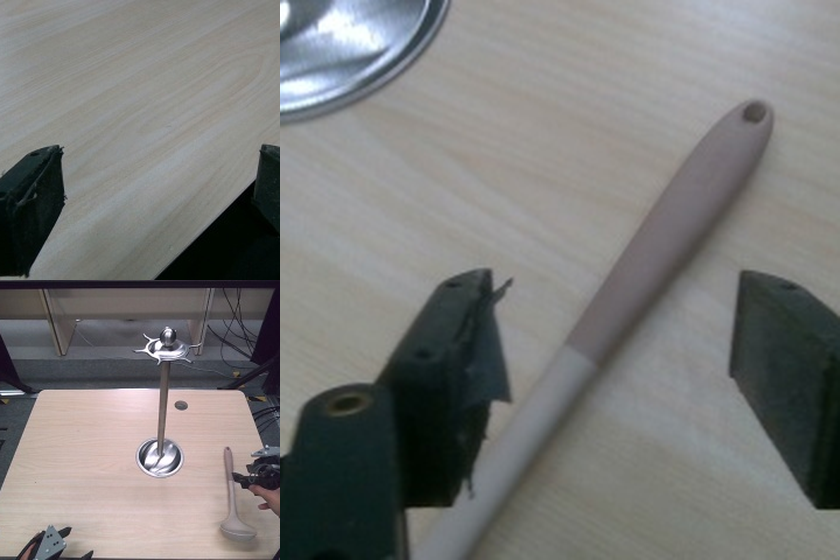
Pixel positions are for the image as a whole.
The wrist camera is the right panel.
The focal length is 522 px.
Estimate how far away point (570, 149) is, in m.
0.217
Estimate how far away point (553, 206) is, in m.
0.207
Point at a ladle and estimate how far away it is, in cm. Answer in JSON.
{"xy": [659, 240], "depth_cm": 18.5}
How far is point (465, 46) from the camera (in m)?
0.238
